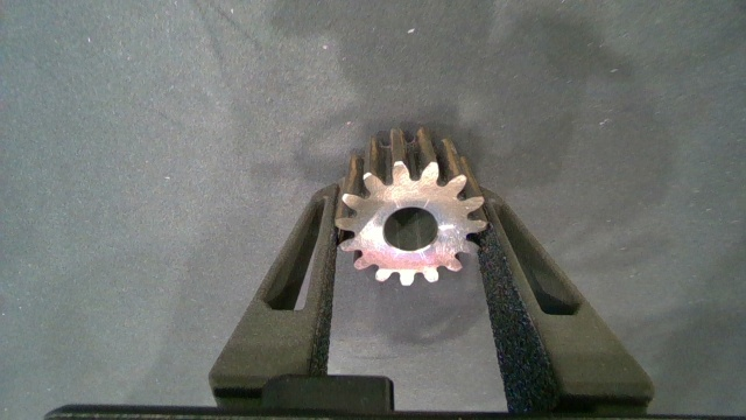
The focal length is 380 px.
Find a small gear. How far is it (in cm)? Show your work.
Position in the image: (410, 214)
Edge pixels: (337, 214), (483, 198)
Size in pixels = √((483 - 337)² + (214 - 198)²) = 147 px
Actual size ≈ 4.0 cm
Distance from the camera = focal length · actual size / size in pixels = 380 · 4.0 / 147 = 10.3 cm
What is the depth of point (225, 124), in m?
0.121
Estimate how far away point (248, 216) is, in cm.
14.0
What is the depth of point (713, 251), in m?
0.145
